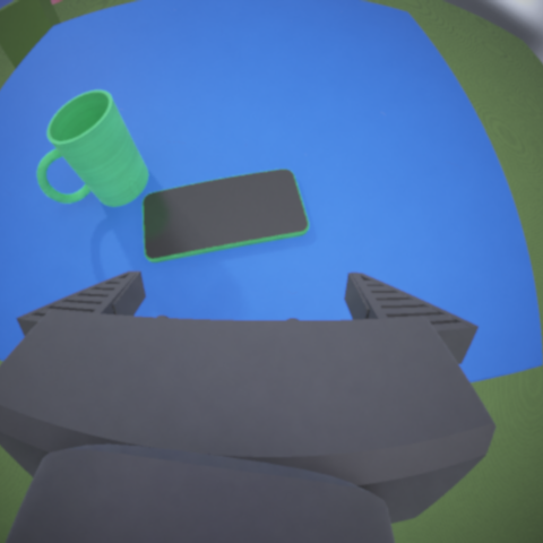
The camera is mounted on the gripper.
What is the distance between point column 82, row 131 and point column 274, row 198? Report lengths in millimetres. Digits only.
208
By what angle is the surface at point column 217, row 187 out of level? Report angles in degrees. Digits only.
0
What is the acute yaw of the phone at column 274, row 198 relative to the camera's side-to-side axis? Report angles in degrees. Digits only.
12
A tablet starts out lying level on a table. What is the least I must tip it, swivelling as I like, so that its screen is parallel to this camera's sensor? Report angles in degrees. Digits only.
17
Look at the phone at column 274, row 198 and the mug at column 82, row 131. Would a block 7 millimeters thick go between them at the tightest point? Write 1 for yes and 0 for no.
1
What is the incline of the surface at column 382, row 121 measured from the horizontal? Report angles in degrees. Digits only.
0
